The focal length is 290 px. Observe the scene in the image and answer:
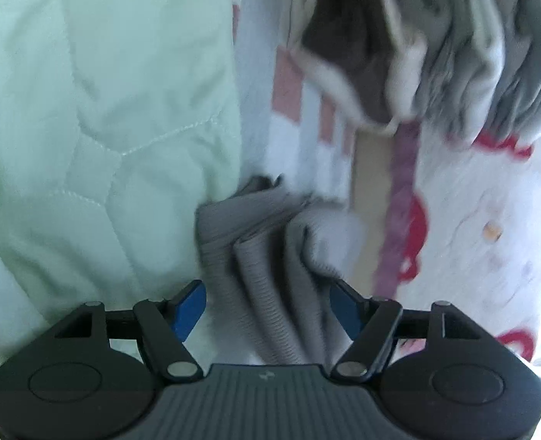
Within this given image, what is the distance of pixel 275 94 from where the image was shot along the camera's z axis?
221 millimetres

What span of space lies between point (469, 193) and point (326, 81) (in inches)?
16.08

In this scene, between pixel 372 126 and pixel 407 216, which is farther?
pixel 407 216

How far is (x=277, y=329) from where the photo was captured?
163 mm

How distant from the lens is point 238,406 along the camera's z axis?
0.165 feet

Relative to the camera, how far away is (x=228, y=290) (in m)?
0.166

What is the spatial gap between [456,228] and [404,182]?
0.473ft

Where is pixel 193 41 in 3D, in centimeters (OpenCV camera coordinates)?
(-3.4, -7.9, 10.8)

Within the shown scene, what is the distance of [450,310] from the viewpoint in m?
0.080

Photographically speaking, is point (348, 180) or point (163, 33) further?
point (348, 180)

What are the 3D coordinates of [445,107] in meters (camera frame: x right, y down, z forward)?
(0.219, -0.140, 0.293)

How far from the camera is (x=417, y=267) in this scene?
52.7 centimetres

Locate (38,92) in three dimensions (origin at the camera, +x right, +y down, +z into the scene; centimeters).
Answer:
(-7.0, -3.9, 6.0)

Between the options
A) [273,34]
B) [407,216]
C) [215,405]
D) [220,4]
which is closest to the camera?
[215,405]

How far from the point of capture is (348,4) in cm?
20.6

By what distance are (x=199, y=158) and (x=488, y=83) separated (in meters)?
0.268

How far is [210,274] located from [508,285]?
24.43 inches

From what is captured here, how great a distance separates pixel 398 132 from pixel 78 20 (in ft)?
1.891

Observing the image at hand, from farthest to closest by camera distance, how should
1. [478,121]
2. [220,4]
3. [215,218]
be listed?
[478,121] → [215,218] → [220,4]

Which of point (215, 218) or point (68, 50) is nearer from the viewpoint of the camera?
point (68, 50)

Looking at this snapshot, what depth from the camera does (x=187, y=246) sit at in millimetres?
148

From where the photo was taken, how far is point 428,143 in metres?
0.502

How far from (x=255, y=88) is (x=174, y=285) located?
14.3 centimetres
